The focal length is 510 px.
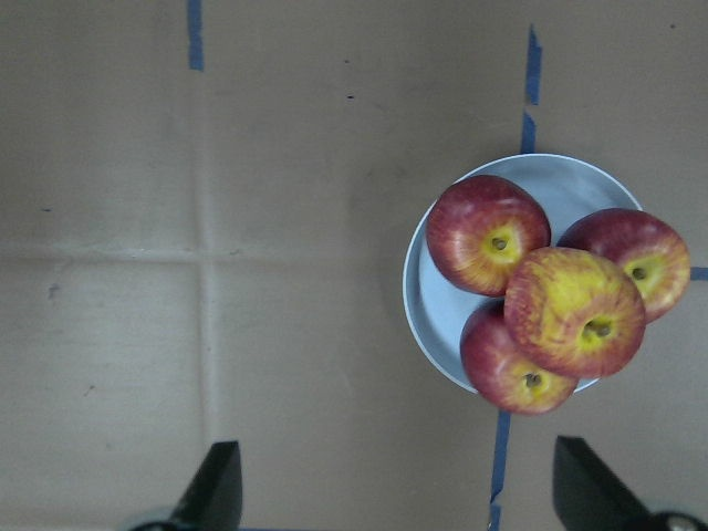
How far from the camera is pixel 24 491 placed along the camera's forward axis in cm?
42.0

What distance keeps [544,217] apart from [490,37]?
135mm

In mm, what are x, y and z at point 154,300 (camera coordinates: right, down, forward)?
(-157, 29, 388)

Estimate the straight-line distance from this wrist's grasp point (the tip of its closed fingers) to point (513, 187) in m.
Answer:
0.206

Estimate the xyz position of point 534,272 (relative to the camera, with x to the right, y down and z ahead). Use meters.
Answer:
(0.094, 0.006, 0.275)

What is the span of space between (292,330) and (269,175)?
0.387 feet

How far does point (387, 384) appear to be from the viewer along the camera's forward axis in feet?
1.315

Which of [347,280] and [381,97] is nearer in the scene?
[381,97]

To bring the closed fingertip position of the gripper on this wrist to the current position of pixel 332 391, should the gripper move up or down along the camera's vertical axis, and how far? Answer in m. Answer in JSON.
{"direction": "down", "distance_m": 0.041}

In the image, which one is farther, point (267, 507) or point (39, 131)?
point (267, 507)

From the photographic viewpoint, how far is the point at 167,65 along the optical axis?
13.97 inches

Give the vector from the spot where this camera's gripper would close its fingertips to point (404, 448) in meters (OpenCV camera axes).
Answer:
(0.024, 0.090, 0.252)

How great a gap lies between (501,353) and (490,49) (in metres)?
0.207

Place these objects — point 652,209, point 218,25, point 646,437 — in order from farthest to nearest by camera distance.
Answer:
point 646,437, point 652,209, point 218,25

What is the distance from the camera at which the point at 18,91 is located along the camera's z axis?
1.175 feet

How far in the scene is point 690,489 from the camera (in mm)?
419

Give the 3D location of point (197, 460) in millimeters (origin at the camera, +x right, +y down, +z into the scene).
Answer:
(-132, 161, 414)

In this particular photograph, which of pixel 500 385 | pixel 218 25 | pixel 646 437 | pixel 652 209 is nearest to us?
pixel 500 385

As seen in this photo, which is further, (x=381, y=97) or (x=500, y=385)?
(x=381, y=97)

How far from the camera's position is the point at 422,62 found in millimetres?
354

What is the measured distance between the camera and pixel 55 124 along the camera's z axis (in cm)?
36.3

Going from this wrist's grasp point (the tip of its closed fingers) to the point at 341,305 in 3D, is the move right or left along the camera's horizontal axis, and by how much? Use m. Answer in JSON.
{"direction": "left", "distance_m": 0.026}

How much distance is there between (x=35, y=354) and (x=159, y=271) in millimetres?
122

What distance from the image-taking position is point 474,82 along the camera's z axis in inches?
14.04

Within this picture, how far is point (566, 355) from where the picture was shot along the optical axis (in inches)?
10.30

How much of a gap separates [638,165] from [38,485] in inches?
21.00

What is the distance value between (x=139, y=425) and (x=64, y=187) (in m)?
0.193
